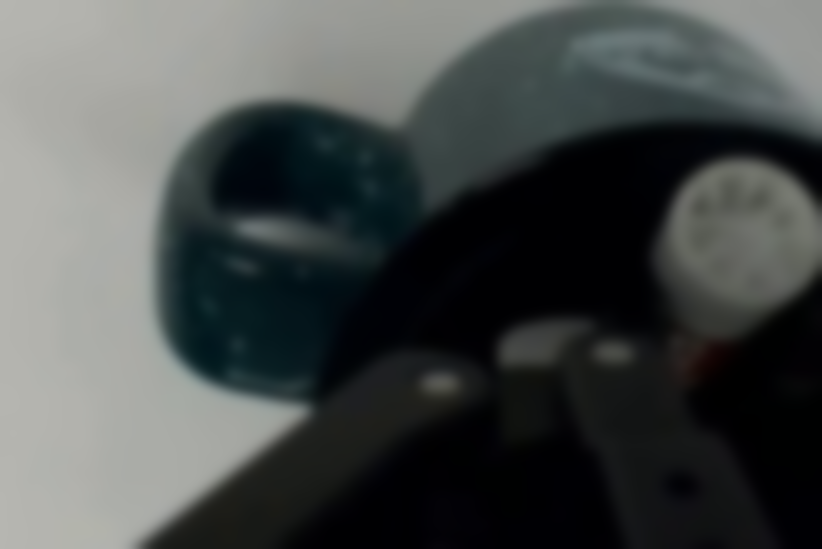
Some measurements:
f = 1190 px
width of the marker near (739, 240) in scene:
2 cm.
